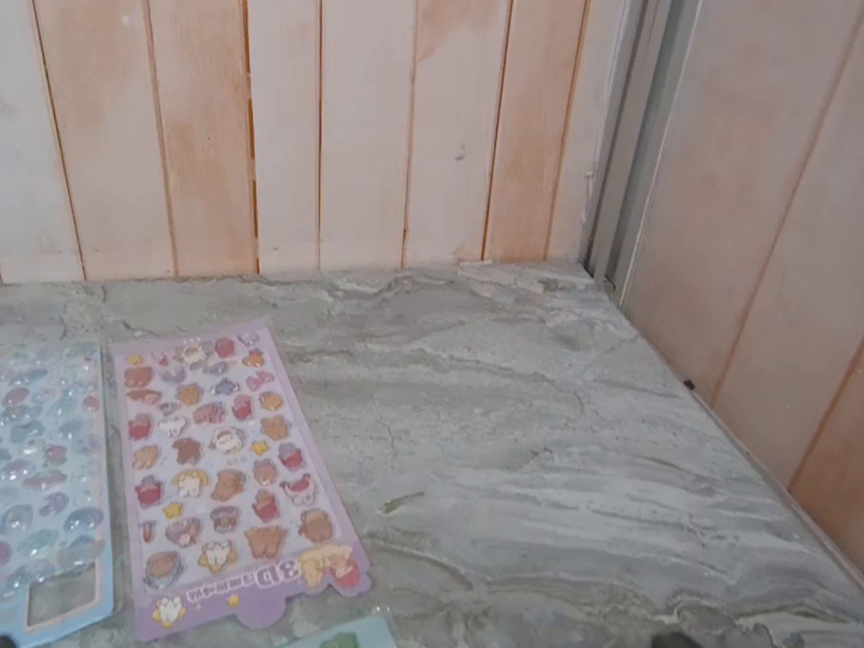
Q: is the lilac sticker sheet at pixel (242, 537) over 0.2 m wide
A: Nope
